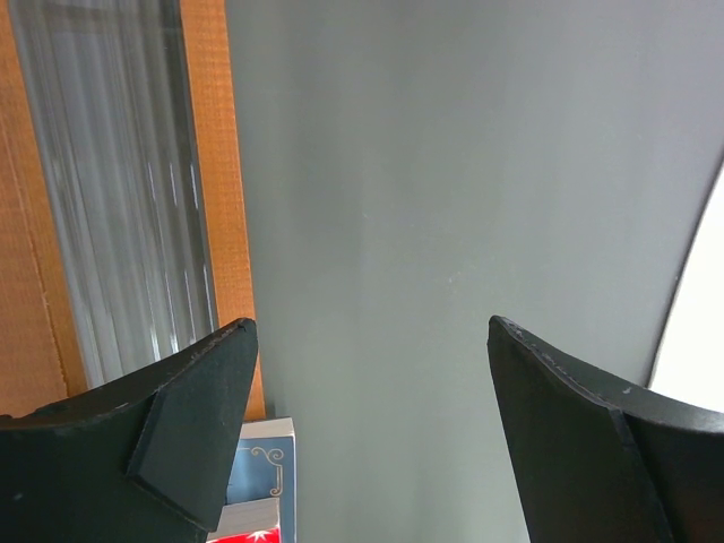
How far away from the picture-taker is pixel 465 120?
0.27 m

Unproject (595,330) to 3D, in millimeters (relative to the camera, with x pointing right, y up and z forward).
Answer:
(172, -44, 332)

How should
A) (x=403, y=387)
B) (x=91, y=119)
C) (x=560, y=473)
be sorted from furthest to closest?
1. (x=403, y=387)
2. (x=91, y=119)
3. (x=560, y=473)

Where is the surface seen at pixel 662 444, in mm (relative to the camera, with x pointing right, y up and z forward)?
(40, -23, 59)

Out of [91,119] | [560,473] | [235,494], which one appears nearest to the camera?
[560,473]

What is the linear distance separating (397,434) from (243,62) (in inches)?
9.75

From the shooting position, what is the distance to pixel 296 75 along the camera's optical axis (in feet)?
0.78

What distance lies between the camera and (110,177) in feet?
0.72

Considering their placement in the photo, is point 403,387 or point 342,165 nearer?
point 342,165

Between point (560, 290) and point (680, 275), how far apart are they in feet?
0.37

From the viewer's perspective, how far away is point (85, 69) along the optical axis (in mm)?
209

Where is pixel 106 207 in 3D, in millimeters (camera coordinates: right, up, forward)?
(-133, 33, 223)

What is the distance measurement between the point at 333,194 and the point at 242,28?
0.10 m

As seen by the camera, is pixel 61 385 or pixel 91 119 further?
pixel 91 119

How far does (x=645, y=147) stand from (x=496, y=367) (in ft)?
0.86

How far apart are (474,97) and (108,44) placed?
0.20 metres

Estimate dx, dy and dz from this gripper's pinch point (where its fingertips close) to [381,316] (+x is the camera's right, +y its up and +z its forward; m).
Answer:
(0.008, -0.009, 0.131)

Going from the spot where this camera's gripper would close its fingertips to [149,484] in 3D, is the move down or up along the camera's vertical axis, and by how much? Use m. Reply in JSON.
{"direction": "down", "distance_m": 0.020}

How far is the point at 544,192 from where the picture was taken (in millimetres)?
295

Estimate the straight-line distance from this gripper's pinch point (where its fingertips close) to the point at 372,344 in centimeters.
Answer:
13.6

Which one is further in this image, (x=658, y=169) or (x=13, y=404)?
(x=658, y=169)

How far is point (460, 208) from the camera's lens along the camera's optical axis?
0.28 meters

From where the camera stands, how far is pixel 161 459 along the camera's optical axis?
0.08 metres

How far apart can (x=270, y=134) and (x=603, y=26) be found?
226 mm

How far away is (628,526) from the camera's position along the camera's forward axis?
0.07 m

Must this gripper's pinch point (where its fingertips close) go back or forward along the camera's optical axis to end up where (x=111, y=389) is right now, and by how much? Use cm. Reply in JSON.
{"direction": "back", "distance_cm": 6.3}

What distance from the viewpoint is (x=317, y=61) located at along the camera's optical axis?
240 millimetres
